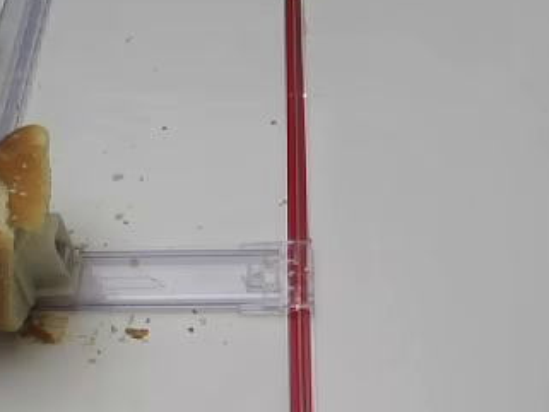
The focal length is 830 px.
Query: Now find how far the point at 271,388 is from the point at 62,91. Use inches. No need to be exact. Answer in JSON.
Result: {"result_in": 9}
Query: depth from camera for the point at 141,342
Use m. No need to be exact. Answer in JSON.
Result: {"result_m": 0.38}
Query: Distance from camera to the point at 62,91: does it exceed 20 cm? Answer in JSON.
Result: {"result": true}
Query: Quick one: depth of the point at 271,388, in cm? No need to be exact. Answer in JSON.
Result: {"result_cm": 37}
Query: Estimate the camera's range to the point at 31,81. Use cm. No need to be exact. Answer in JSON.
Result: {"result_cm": 50}
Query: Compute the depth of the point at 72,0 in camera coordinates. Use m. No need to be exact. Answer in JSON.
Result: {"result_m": 0.55}
